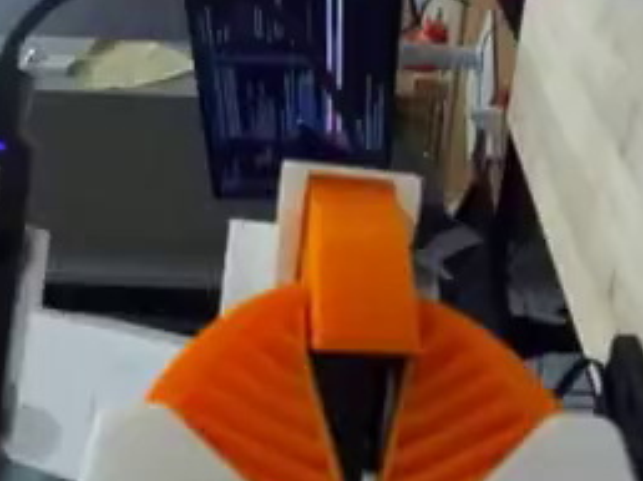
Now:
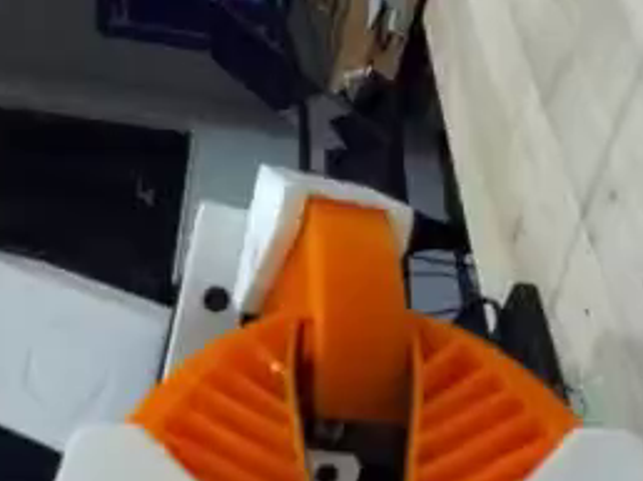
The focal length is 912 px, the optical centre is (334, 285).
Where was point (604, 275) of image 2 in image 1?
out of view
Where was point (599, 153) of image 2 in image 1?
out of view
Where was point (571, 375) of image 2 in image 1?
out of view
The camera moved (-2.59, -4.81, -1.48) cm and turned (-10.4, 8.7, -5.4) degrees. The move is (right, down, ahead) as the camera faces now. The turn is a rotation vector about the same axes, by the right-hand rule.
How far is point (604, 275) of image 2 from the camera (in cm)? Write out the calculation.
Same point in image 1: out of view, so can't triangulate
Depth by eye ~ 41.5 cm
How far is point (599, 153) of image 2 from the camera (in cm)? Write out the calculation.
Same point in image 1: out of view, so can't triangulate
Depth by eye ~ 43.5 cm
